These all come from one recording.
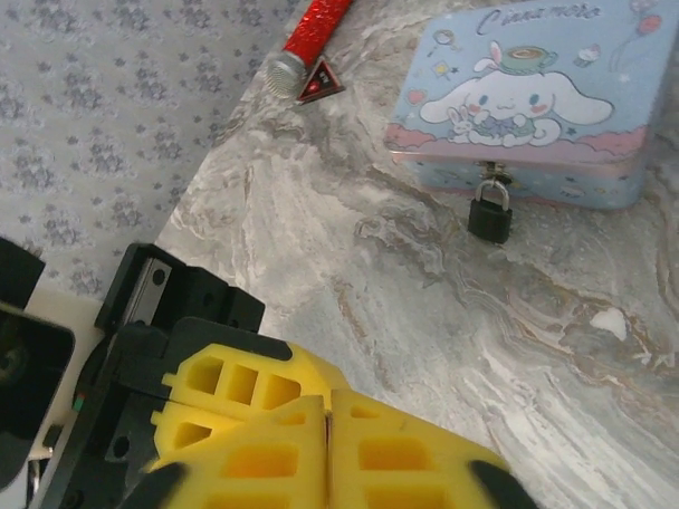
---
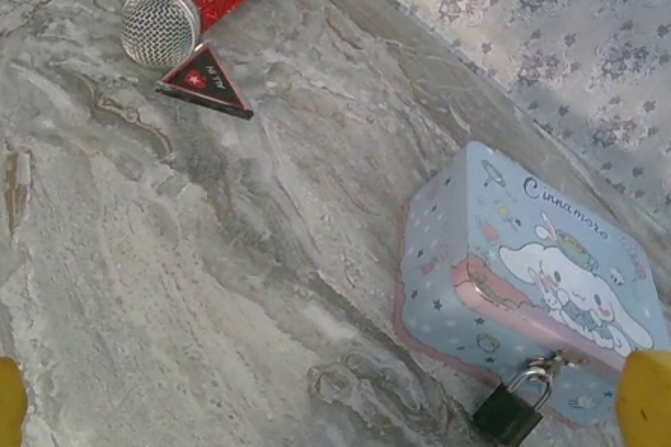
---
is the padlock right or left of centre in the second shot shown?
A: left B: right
B

